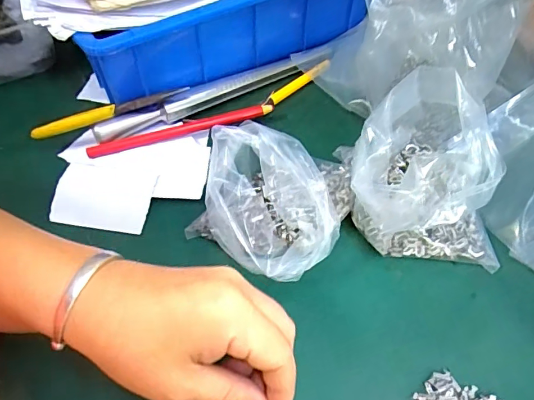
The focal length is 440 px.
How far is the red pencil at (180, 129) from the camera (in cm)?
36.9
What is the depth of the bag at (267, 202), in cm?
30.6
